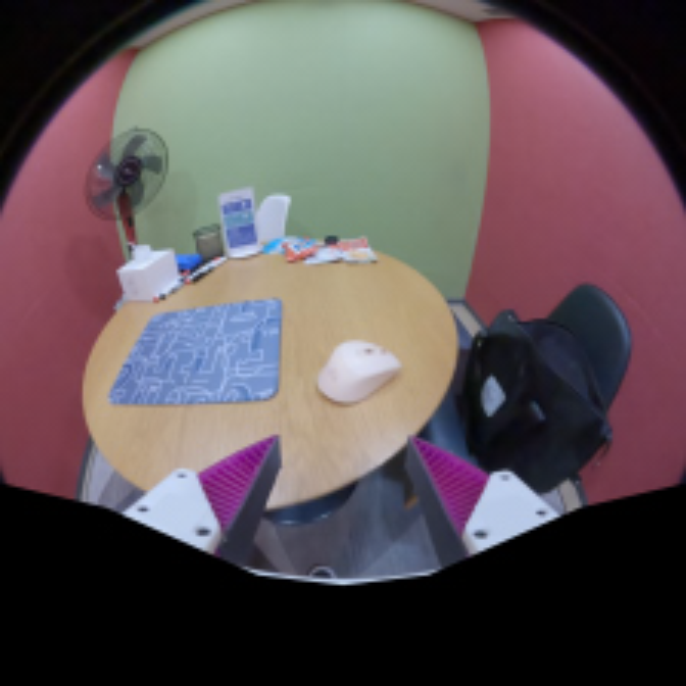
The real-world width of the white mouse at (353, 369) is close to 0.09 meters.
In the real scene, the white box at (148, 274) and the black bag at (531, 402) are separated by 0.86 meters, point to point.
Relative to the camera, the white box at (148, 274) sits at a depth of 0.50 meters.
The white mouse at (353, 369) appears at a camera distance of 0.32 meters.
